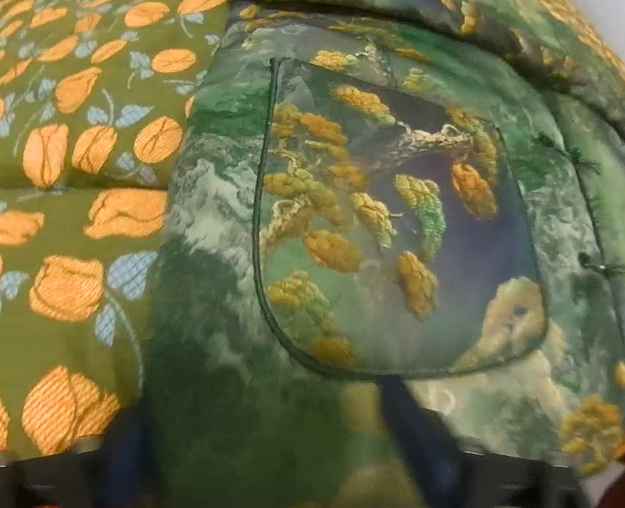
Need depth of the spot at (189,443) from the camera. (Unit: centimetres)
7.9
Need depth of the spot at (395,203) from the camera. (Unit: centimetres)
13.0
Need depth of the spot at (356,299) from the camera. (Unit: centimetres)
10.9
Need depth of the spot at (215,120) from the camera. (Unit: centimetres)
13.0
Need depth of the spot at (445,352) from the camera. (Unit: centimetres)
10.9
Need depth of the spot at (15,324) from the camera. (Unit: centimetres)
8.9
